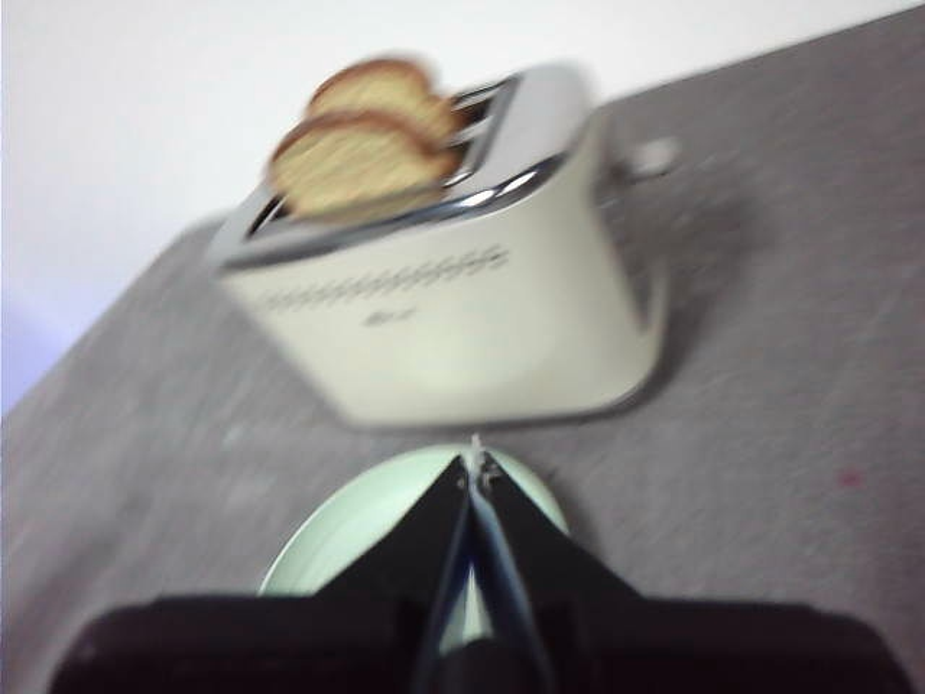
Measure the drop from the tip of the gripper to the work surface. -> 214 mm
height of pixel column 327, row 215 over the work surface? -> 179 mm
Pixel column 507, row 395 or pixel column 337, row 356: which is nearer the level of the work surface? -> Pixel column 507, row 395
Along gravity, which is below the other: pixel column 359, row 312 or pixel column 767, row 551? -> Pixel column 767, row 551
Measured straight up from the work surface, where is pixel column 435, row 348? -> 89 mm
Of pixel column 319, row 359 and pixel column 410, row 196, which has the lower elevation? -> Pixel column 319, row 359
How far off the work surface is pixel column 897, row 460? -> 0 mm
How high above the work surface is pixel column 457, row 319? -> 108 mm
